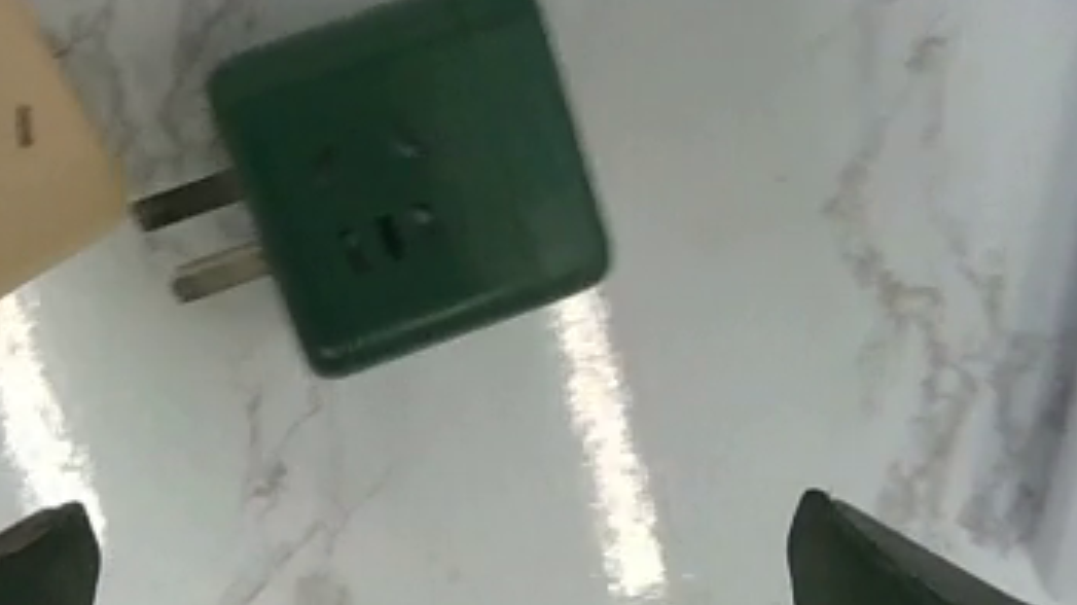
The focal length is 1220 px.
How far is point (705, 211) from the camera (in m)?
0.267
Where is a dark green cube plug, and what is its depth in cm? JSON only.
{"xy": [405, 146], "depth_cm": 19.8}
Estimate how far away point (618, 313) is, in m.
0.269
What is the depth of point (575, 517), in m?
0.278
